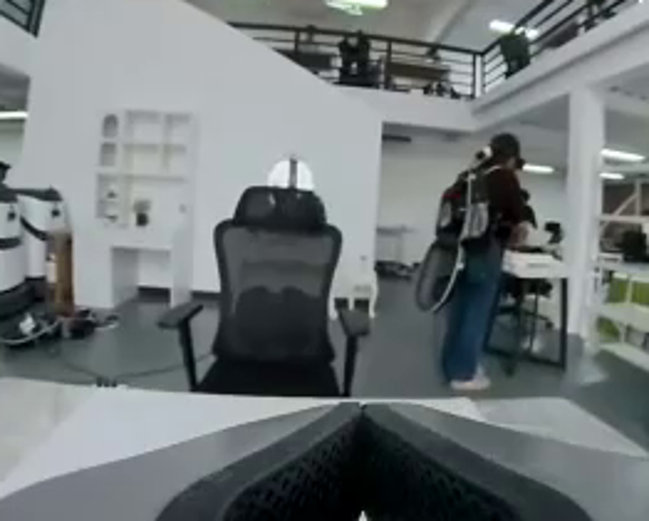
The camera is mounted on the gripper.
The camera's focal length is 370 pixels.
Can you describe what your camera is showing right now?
It shows a bright, open indoor workspace with white walls, a black mesh office chair, a standing person in jeans, and an upper level with railings.

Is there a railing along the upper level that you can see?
Yes, a dark railing runs along the upper level.

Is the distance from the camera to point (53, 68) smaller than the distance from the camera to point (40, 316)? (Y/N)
N

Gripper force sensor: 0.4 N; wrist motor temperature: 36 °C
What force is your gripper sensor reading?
The gripper force sensor reads 0.4 N.

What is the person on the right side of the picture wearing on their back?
A backpack

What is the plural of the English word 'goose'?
The plural of 'goose' is 'geese'.

